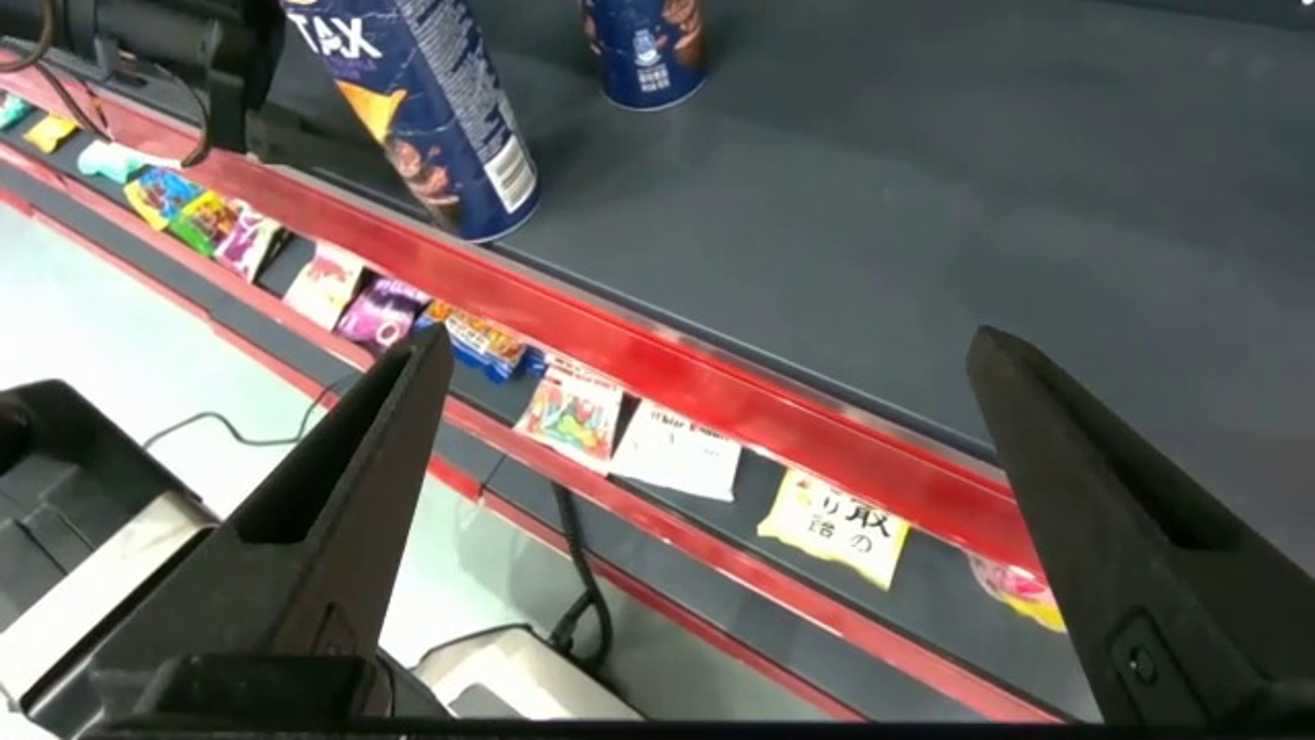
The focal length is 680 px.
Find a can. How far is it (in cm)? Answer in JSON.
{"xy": [399, 48], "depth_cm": 25.1}
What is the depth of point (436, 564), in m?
1.24
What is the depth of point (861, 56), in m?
0.38
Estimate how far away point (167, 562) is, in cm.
43.1
